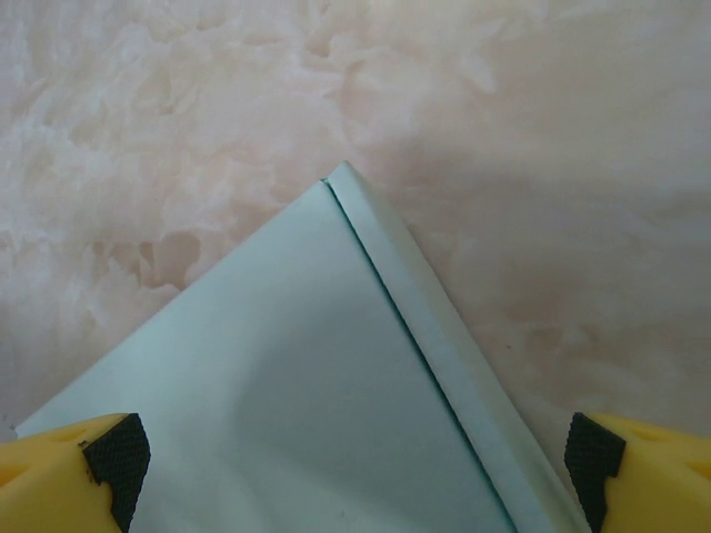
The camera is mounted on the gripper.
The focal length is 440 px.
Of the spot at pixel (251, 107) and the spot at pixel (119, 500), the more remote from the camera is the spot at pixel (251, 107).
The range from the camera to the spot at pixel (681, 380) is 0.10 m.
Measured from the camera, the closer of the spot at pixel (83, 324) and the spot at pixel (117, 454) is the spot at pixel (117, 454).
